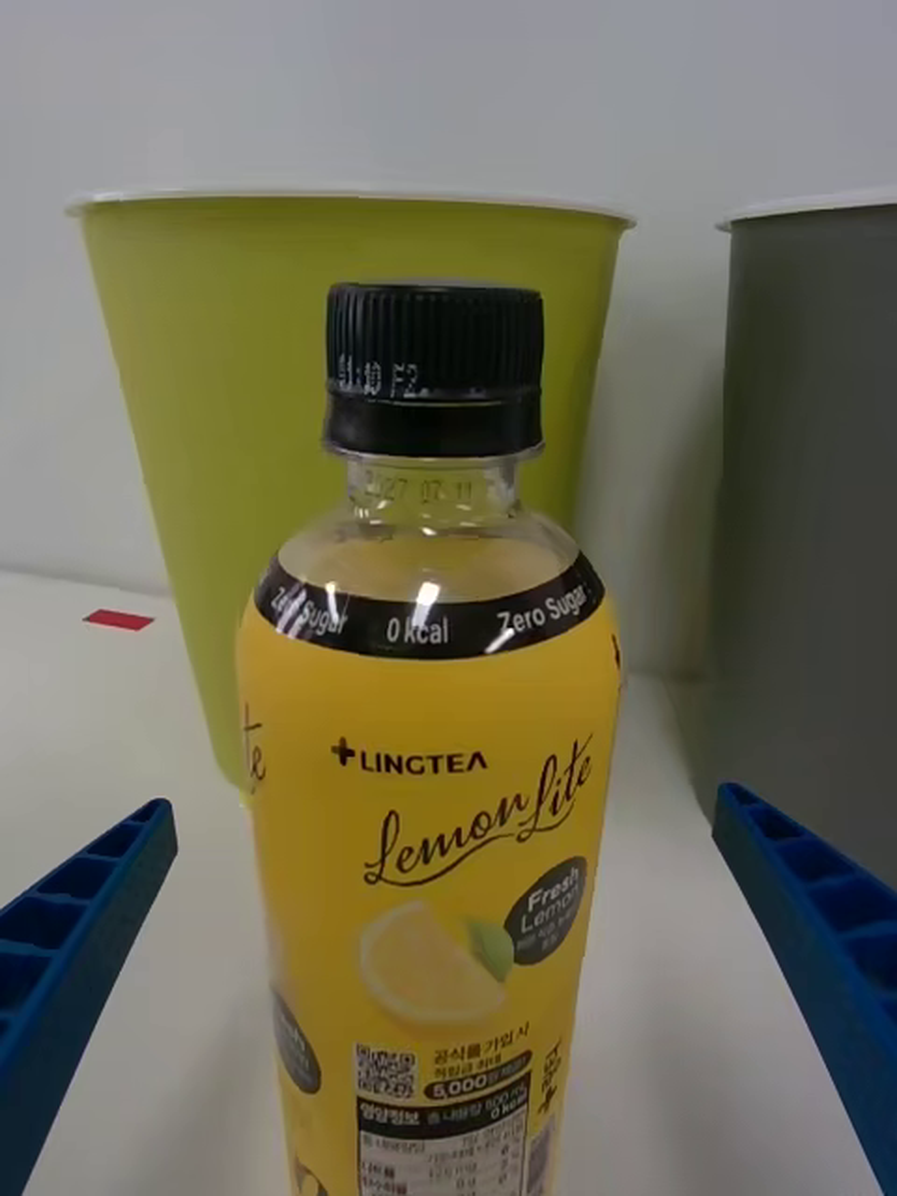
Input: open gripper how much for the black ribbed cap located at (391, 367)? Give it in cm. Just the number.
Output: 2.9
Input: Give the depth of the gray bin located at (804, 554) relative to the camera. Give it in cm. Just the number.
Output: 22.4
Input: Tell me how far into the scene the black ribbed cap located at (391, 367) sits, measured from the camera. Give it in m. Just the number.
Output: 0.092
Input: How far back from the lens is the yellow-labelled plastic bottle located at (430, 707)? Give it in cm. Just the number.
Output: 9.4
